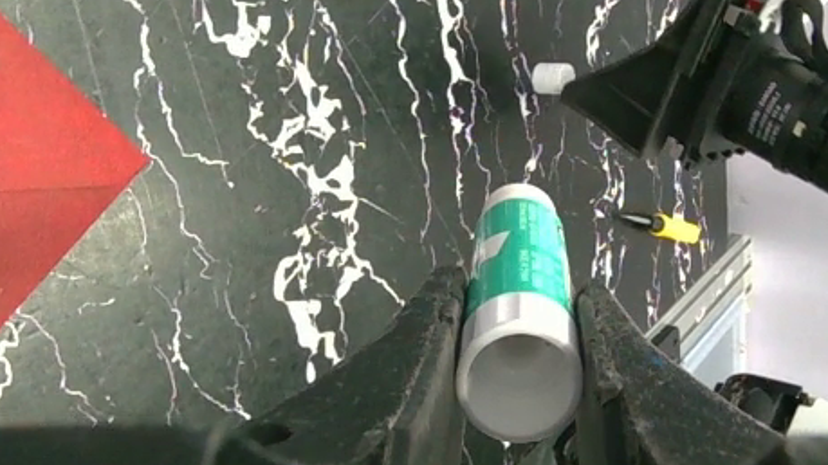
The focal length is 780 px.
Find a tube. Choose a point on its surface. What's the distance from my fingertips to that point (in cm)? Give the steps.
Where the fingertips would meet: pixel (520, 286), depth ≈ 14.9 cm
Tube: pixel (520, 251), depth ≈ 14.2 cm
Ahead = object depth - fingertip depth = 14.2 - 14.9 = -0.7 cm
Right of the fingertips ≈ 0.0 cm
Down from the fingertips ≈ -0.7 cm
Straight-line distance = √(ahead² + right² + down²) = √((-0.7)² + 0.0² + (-0.7)²) = 1.0 cm
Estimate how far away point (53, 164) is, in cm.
26.7
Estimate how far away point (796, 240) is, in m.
0.834
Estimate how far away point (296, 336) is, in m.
0.366
